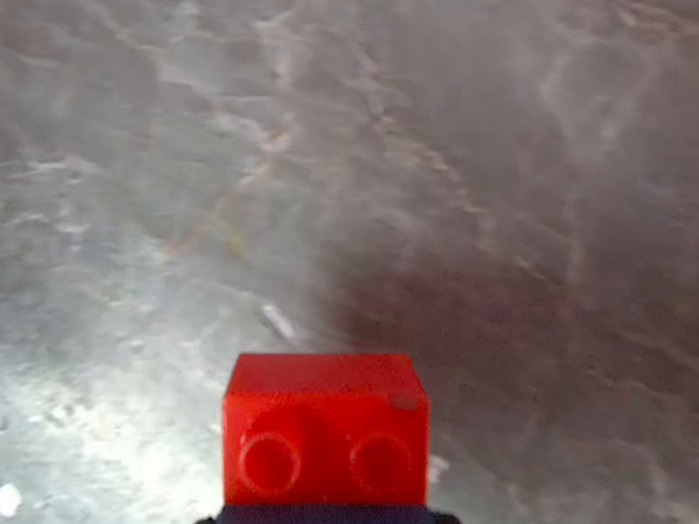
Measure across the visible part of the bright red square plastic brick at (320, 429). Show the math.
Physical size ≈ 3.1 cm
Edge pixels: (224, 429), (427, 429)
Size in pixels = 427 - 224 = 203 px
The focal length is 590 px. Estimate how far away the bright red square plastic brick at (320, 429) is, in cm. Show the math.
Depth = focal length × physical size / size in pixels = 590 × 3.1 / 203 = 9.0 cm
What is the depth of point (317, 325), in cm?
13.5
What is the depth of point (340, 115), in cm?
13.2
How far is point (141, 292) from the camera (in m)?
0.138
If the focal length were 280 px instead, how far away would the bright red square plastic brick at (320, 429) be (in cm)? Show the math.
Depth = focal length × physical size / size in pixels = 280 × 3.1 / 203 = 4.3 cm
